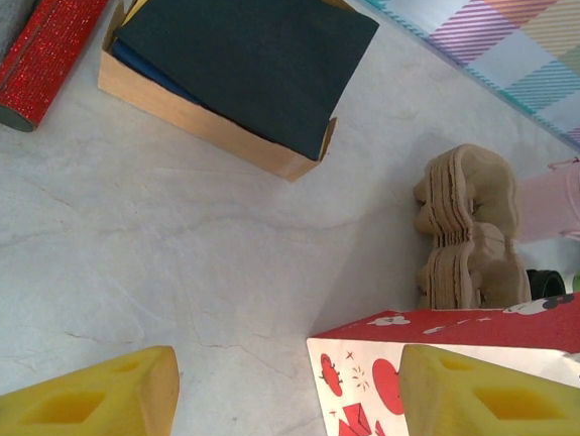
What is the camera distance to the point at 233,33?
15.00 inches

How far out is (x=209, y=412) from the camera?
32.6 centimetres

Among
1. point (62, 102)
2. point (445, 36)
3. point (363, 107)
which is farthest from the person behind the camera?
point (445, 36)

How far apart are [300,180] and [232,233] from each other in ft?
0.325

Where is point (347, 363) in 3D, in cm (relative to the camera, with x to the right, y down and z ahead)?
(4.8, 12.1, 32.9)

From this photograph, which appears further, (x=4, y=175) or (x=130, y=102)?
(x=130, y=102)

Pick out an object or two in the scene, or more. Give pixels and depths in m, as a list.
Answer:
- paper bag (472, 331): 0.243 m

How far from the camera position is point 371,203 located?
0.464 metres

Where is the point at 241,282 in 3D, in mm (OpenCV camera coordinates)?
(-45, 59, 366)

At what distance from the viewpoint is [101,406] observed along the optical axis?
0.211 ft

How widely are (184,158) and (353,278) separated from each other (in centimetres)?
21.3

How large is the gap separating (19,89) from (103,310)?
17.6 centimetres

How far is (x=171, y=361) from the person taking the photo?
8.9cm

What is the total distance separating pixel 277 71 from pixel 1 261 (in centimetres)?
28.8

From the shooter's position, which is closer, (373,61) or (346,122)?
(346,122)

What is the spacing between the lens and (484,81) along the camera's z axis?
2.169 feet

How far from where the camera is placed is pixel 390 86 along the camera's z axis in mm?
530

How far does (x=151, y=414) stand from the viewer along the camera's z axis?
7.6 centimetres
